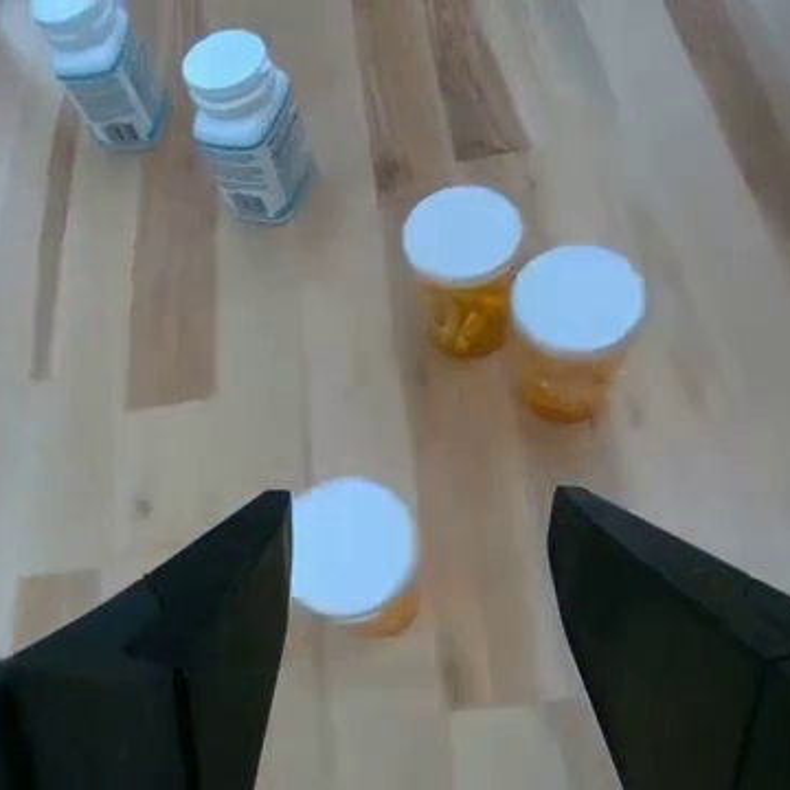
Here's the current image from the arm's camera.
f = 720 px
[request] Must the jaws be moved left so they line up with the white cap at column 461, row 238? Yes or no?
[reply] No.
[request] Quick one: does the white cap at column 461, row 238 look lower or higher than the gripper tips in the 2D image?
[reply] In the 2D image, the white cap at column 461, row 238 appears higher than the gripper tips.
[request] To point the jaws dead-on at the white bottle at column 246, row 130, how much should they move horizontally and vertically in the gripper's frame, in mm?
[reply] It's 62 mm left and 57 mm up in the gripper's frame.
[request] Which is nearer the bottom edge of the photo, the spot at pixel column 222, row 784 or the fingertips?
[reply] The spot at pixel column 222, row 784 is nearer the bottom of the photo than the fingertips.
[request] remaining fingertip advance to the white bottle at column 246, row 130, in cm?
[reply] Around 25.5 cm to go.
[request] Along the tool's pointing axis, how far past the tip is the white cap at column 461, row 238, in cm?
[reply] I'd say 18.1 cm.
